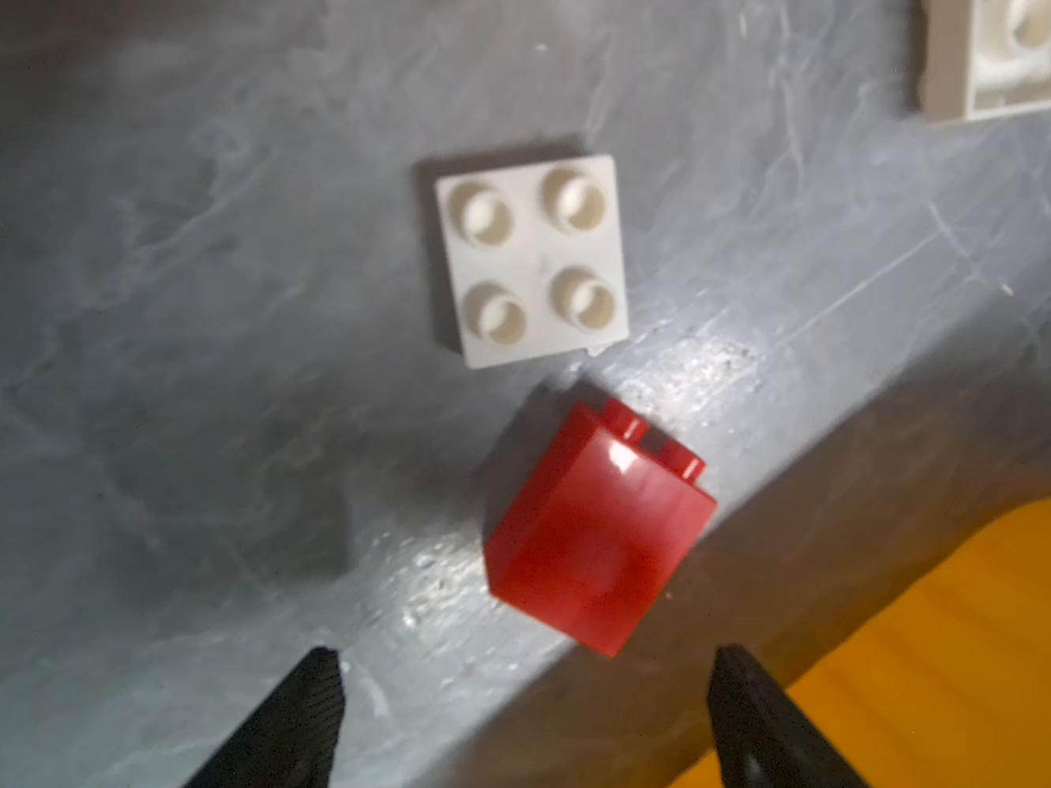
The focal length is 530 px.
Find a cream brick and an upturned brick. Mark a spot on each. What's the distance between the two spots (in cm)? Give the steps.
Cream brick: pixel (533, 259), depth ≈ 9.5 cm
Upturned brick: pixel (1022, 9), depth ≈ 9.9 cm
Difference in the image plane ≈ 10.3 cm
Depth difference = 9.9 - 9.5 = 0.4 cm
Total distance = √(difference in the image plane² + depth difference²) = √(10.3² + 0.4²) = 10.3 cm
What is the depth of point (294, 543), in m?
0.108
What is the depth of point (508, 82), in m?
0.096
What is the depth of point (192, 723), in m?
0.113
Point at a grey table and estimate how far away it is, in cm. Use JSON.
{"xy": [50, 309], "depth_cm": 9.1}
